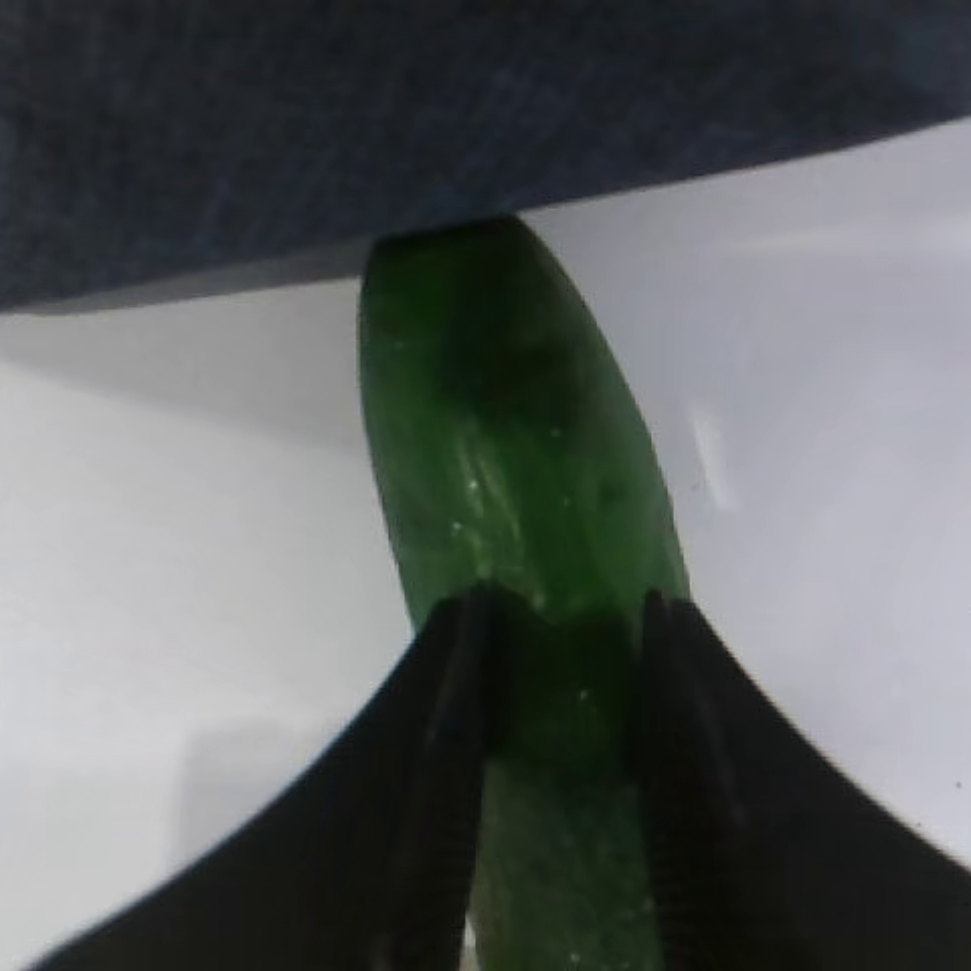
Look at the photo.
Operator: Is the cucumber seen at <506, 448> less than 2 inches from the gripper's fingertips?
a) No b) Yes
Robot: b) Yes
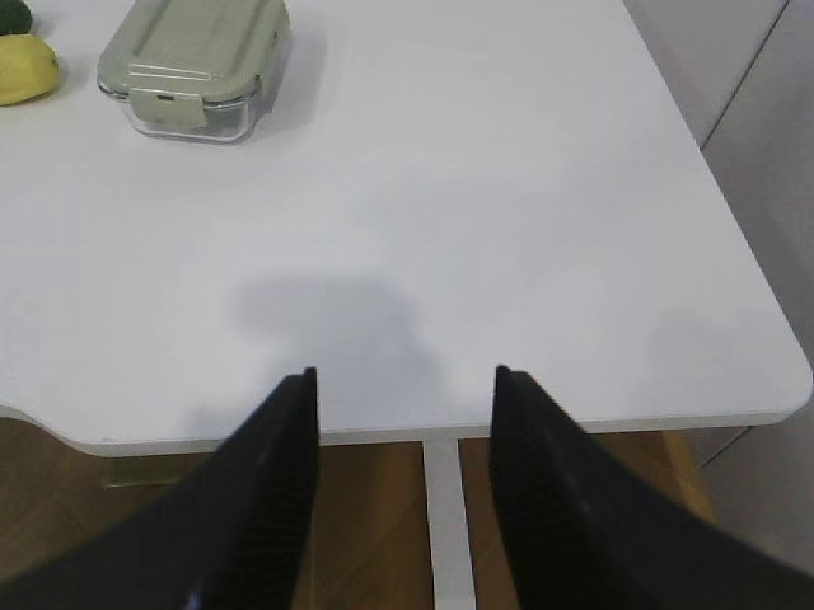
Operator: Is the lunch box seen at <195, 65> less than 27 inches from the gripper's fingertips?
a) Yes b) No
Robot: a) Yes
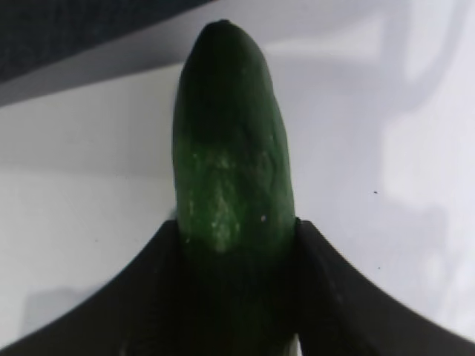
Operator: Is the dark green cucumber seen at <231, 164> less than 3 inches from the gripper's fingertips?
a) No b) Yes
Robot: b) Yes
